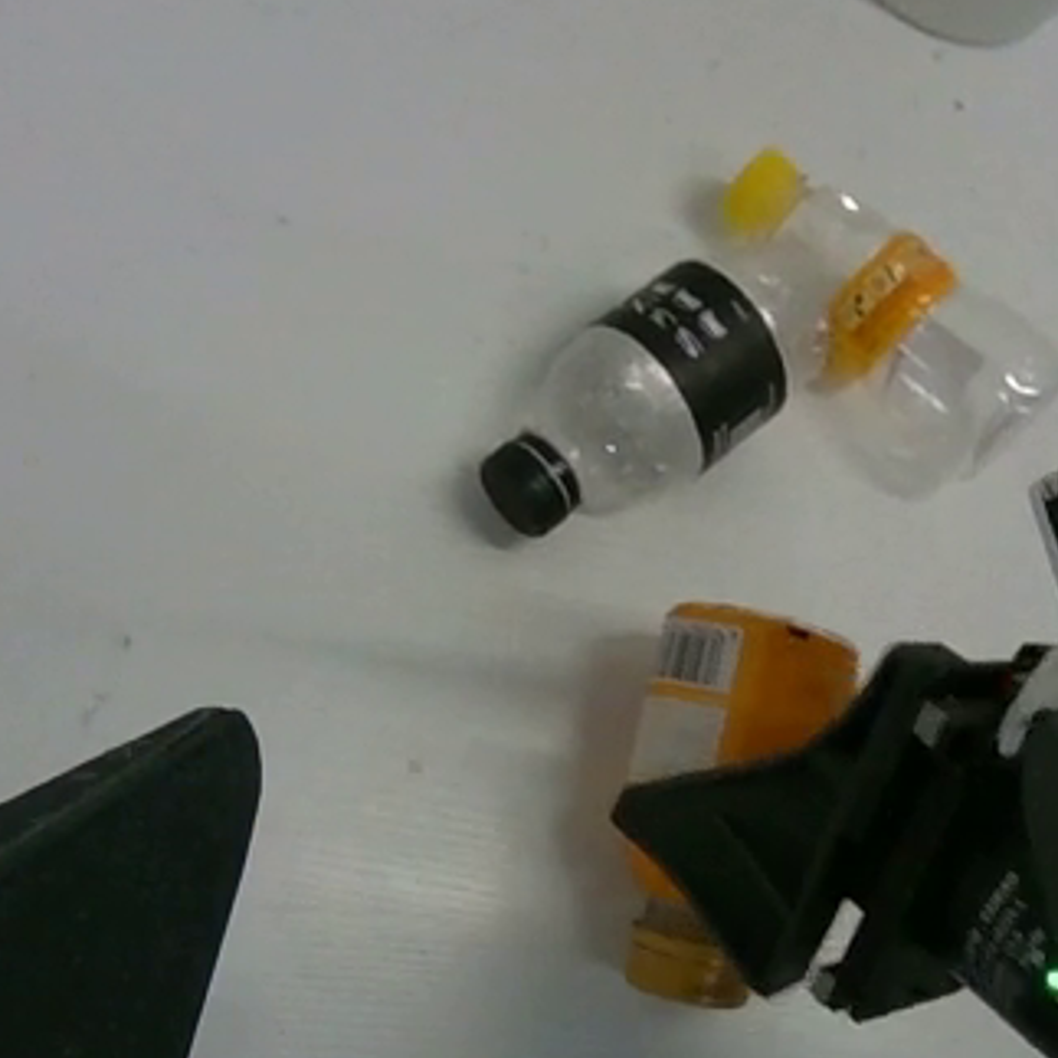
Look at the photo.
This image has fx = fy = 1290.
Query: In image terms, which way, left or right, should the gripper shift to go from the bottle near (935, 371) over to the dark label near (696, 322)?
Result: left
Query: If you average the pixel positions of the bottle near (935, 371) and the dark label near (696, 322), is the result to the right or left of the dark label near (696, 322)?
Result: right
